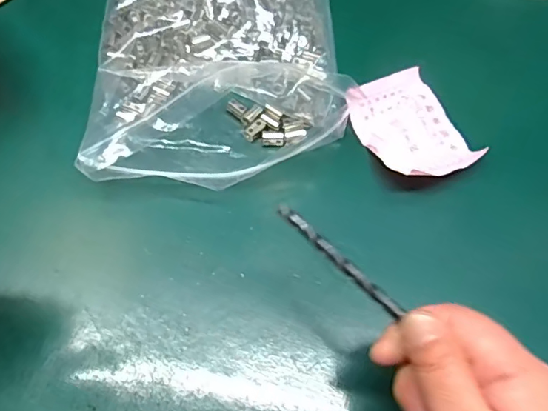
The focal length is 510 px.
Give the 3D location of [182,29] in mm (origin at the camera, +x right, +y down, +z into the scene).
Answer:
(-71, -135, 383)

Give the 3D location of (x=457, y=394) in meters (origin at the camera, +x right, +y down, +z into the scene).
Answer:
(0.073, 0.077, 0.220)

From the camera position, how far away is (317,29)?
0.40 metres

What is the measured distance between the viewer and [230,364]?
0.29 metres

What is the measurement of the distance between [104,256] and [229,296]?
8.4cm

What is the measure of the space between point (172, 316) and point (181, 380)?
38mm

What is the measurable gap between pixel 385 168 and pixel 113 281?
192mm

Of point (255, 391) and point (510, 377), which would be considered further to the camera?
point (255, 391)

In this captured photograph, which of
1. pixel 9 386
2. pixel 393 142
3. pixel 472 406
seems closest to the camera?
pixel 472 406

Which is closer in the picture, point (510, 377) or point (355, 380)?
point (510, 377)

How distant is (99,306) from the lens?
0.30m

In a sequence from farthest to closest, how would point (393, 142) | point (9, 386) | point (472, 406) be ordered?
point (393, 142), point (9, 386), point (472, 406)

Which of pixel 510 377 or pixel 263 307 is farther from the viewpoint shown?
pixel 263 307

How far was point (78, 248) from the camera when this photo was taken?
12.22 inches

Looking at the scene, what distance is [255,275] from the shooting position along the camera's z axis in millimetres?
321

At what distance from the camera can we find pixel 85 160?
30.9cm

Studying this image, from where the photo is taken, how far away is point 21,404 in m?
0.27

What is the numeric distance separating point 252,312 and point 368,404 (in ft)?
0.27

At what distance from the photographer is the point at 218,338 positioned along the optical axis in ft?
0.99

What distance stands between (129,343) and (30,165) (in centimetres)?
14.8

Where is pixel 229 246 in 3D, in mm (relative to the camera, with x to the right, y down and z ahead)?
(-30, 27, 327)

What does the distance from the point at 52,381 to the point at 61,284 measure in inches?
2.28

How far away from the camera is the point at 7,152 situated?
0.34 metres
